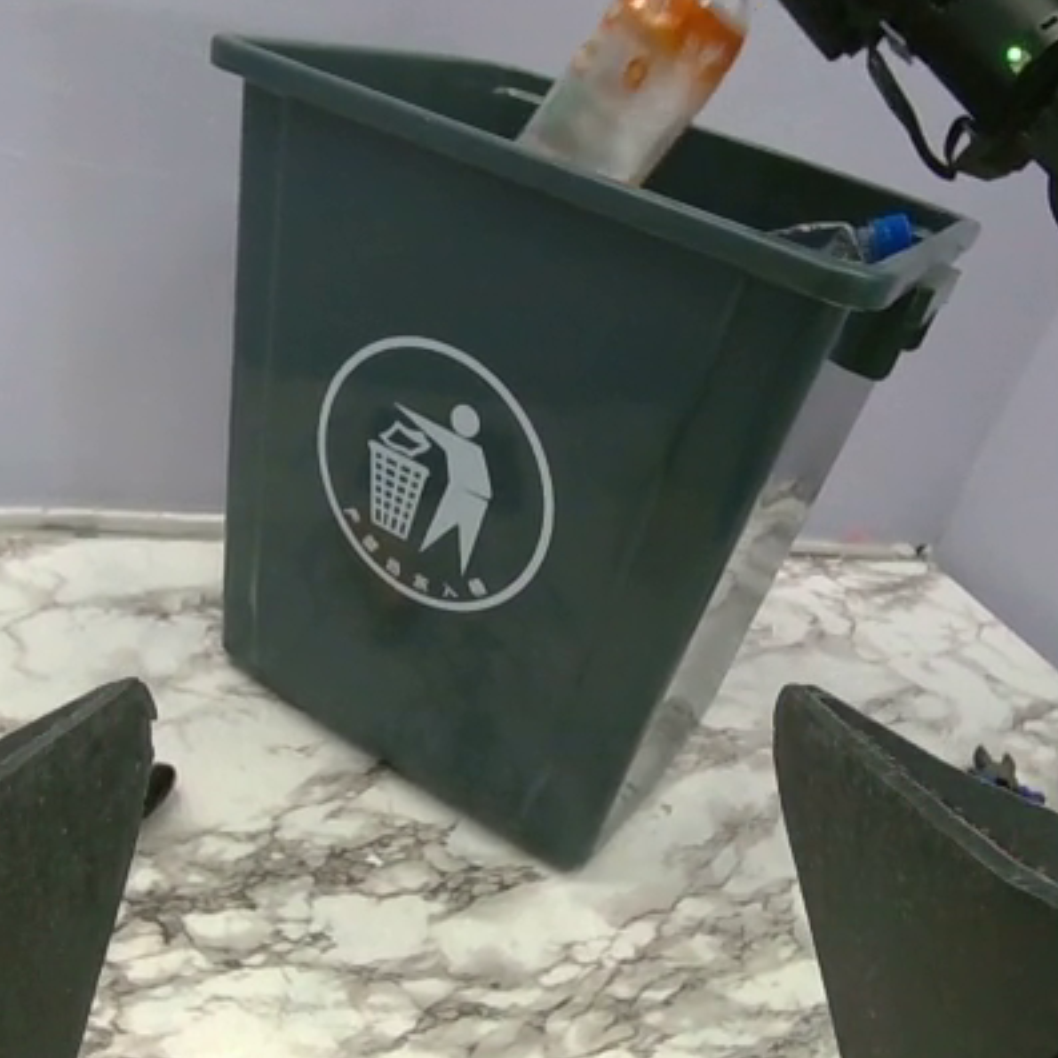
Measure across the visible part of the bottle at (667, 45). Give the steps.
Actual size: about 5.6 cm
Endpoints: (611, 5), (717, 81)
Apparent size = sqrt((717 - 611)^2 + (81 - 5)^2) = 130 px
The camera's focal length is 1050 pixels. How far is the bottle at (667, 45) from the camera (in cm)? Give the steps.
Depth = focal length * actual size / apparent size = 1050 * 5.6 / 130 = 45.2 cm
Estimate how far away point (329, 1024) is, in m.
0.450
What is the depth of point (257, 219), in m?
0.484
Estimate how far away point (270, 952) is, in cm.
47.4
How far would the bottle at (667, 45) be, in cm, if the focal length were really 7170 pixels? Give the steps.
Depth = focal length * actual size / apparent size = 7170 * 5.6 / 130 = 308.9 cm
